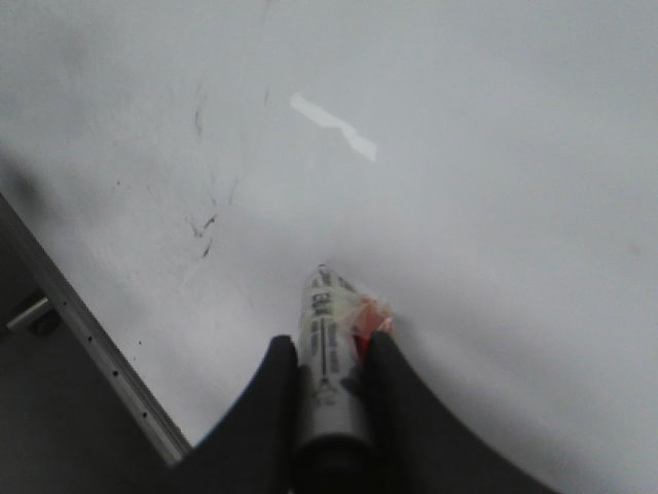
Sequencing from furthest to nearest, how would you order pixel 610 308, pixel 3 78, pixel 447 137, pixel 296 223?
1. pixel 3 78
2. pixel 296 223
3. pixel 447 137
4. pixel 610 308

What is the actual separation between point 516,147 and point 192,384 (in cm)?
19.6

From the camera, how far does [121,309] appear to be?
11.64 inches

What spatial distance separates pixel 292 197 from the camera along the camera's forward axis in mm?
223

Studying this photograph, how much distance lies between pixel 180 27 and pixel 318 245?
13.8cm

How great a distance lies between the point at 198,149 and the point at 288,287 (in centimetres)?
8.6

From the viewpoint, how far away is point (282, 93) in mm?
223

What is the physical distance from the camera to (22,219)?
35.7cm

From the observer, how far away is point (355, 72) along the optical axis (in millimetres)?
202

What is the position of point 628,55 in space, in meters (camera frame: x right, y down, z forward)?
(0.087, -0.053, 0.149)

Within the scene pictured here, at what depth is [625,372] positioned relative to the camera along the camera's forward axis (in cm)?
15.4

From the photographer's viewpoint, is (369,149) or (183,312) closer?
(369,149)

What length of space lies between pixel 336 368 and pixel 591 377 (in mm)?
97

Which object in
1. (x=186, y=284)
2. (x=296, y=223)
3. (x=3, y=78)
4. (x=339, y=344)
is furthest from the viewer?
(x=3, y=78)

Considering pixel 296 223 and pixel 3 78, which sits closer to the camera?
pixel 296 223

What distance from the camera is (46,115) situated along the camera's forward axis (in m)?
0.33

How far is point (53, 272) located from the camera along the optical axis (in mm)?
334

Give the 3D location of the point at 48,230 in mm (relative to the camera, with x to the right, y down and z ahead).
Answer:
(-189, -4, 338)

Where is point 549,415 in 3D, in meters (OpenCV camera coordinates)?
(0.071, 0.059, 0.167)

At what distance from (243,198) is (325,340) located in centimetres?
13.3

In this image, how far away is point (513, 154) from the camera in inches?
6.66

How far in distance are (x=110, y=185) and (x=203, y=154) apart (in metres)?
0.08

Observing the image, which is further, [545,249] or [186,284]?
[186,284]
